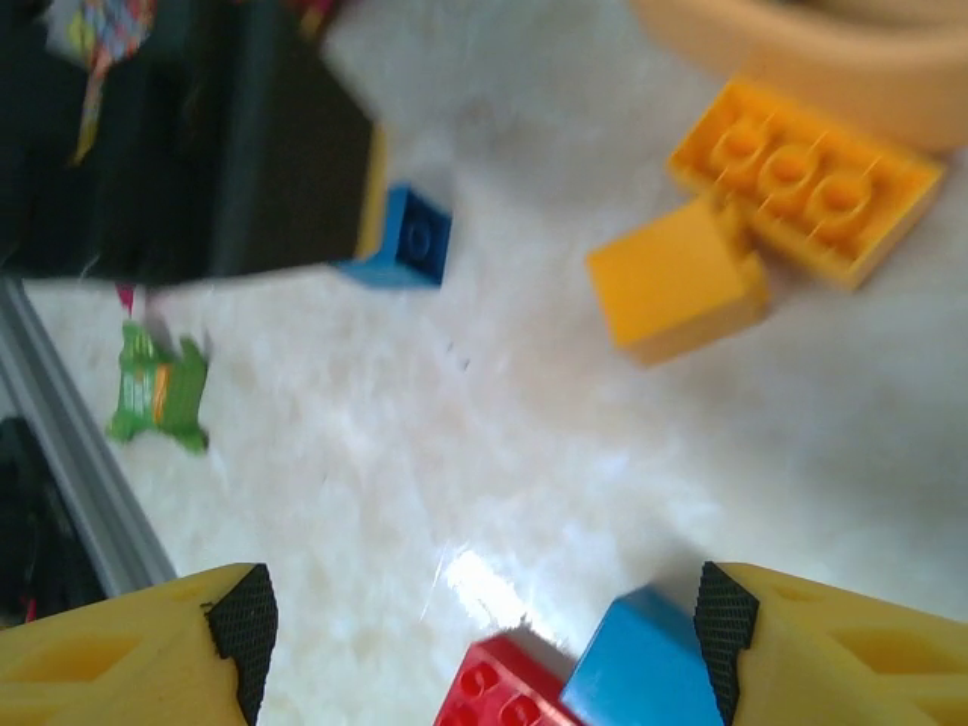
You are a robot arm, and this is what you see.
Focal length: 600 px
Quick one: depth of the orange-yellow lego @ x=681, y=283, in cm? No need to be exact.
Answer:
16cm
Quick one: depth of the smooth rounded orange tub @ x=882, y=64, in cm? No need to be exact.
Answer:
12cm
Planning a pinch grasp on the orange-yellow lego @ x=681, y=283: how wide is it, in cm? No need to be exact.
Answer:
4cm
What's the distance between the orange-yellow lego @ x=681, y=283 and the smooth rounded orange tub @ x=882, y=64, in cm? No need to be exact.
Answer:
6cm
